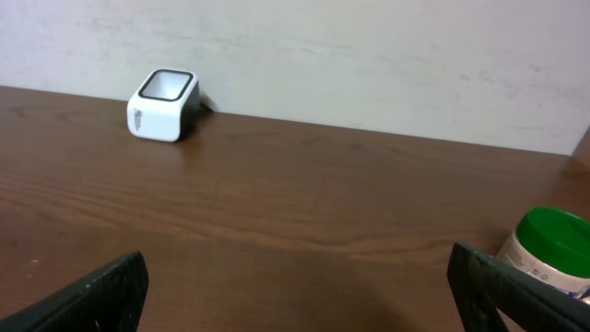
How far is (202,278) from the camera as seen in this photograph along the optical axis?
279 millimetres

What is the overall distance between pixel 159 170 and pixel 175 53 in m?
0.258

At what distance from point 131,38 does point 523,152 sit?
2.621ft

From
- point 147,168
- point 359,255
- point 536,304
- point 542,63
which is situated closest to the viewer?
point 536,304

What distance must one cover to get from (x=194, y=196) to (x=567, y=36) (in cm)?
66.4

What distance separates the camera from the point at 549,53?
524 millimetres

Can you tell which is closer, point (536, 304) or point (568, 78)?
point (536, 304)

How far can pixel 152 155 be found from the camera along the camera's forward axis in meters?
0.449

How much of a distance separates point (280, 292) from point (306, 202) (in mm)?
139

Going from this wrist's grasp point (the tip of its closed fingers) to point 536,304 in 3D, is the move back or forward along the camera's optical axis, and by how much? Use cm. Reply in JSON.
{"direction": "back", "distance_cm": 3.3}

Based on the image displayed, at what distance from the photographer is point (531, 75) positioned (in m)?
0.543

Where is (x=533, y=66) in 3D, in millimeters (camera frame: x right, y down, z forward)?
(437, -177, 536)

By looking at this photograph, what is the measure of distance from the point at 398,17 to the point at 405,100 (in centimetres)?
15.2

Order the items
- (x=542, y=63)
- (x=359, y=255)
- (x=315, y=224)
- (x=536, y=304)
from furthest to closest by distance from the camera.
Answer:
(x=542, y=63), (x=315, y=224), (x=359, y=255), (x=536, y=304)

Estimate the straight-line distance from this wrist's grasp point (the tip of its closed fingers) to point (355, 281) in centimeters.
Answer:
22.5

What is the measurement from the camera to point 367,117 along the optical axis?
602mm

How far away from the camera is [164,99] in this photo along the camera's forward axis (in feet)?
1.516

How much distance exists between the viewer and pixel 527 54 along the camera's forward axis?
52.8cm

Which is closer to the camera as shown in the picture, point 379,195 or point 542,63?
point 379,195

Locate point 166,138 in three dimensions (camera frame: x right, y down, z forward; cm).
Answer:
(-20.1, -4.1, 47.6)

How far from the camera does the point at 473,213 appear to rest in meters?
0.412

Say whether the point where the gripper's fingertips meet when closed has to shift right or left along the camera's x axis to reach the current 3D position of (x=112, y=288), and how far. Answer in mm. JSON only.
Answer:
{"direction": "left", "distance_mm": 46}

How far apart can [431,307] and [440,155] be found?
344mm

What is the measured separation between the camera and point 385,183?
453 mm

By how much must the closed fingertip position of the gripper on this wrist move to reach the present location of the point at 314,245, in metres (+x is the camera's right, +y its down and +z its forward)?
(0.025, 0.055, 0.236)

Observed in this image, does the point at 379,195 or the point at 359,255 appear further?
the point at 379,195

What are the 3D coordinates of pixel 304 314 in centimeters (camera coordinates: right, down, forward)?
(1.1, 13.0, 26.0)
